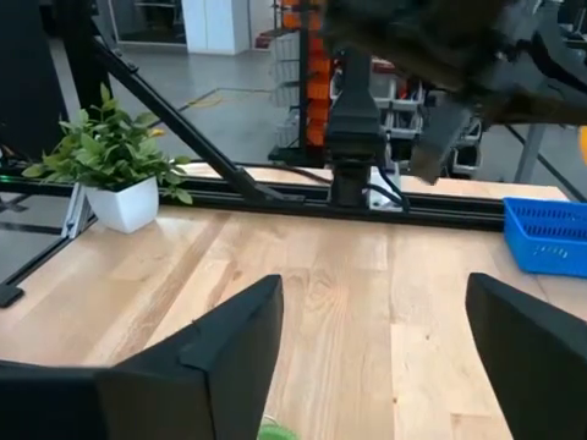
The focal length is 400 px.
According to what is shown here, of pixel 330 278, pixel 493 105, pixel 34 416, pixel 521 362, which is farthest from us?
pixel 330 278

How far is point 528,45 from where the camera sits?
0.787 ft

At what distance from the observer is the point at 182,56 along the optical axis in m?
5.228

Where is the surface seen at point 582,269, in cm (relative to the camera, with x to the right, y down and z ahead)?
(35.5, 6.1, 44.7)

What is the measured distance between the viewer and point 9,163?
0.709 metres

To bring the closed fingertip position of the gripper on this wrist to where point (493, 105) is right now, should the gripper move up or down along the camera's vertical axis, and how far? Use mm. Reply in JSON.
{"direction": "up", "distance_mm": 92}

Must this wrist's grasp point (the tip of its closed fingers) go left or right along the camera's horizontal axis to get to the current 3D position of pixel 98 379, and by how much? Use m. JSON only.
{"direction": "left", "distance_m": 0.040}

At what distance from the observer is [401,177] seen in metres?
0.693

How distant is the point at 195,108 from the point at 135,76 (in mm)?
3410

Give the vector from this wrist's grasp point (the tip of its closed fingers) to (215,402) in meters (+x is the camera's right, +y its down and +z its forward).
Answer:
(-0.034, 0.010, -0.043)

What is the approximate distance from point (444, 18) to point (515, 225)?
329mm

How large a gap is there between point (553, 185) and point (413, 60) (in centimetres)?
291.8

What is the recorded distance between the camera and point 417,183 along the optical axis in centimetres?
66.8

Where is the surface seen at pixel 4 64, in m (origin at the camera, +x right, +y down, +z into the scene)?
(-1.566, -0.850, 2.315)

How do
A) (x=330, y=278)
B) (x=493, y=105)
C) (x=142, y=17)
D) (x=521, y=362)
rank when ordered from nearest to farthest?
(x=521, y=362) → (x=493, y=105) → (x=330, y=278) → (x=142, y=17)

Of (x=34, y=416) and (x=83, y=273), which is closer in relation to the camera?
(x=34, y=416)

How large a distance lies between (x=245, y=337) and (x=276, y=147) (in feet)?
9.012

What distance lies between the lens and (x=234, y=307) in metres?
0.085

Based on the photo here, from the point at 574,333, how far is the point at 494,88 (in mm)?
208

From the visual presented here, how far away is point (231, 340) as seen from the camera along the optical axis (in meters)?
0.070

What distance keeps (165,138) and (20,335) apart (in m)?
0.292

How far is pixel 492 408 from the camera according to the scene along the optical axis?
0.313 meters

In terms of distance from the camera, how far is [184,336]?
2.83 inches

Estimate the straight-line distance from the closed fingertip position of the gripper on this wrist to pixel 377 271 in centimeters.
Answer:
38.6

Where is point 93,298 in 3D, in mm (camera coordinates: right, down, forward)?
(-216, 86, 452)

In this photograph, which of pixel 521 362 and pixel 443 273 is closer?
pixel 521 362

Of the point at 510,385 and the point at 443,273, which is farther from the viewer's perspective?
the point at 443,273
